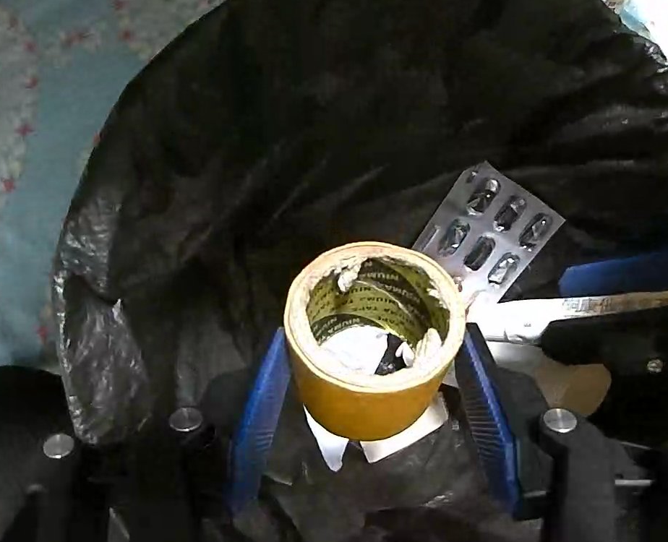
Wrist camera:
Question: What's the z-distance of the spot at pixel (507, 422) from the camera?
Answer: I'd estimate 3.1 in.

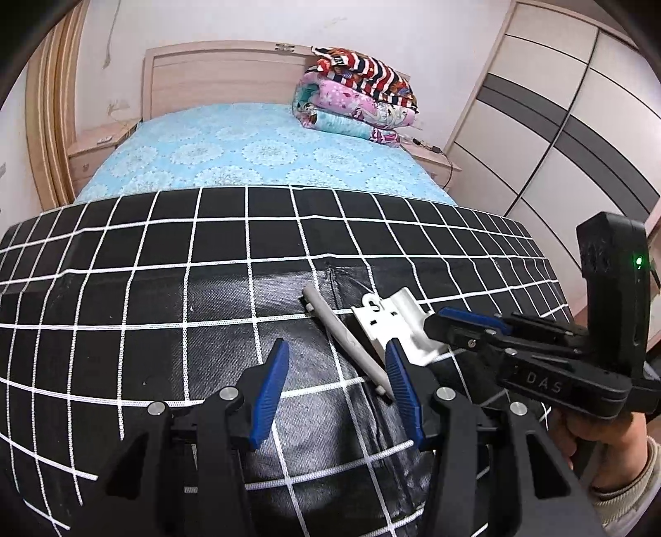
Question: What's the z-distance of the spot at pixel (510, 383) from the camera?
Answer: I'd estimate 3.7 in.

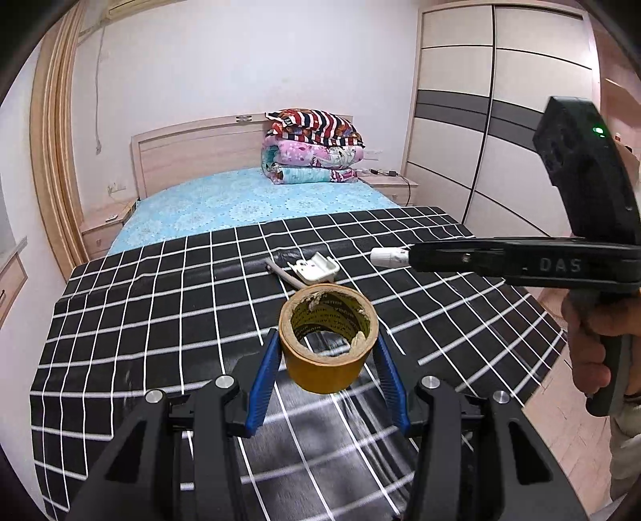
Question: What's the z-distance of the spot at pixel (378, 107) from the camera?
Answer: I'd estimate 70.6 in.

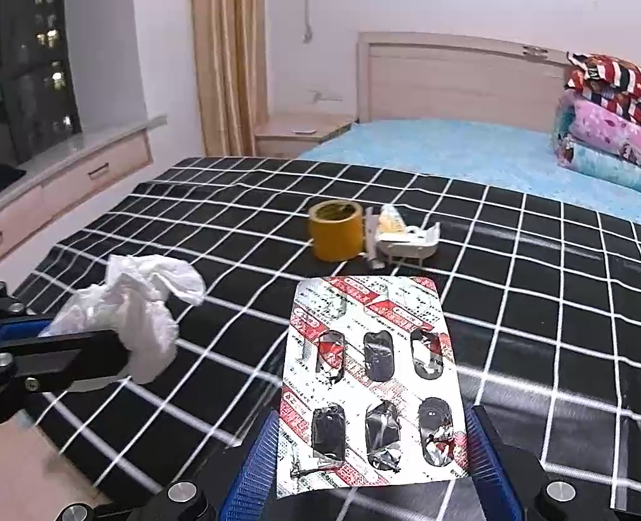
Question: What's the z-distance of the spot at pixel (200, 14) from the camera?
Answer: I'd estimate 61.8 in.

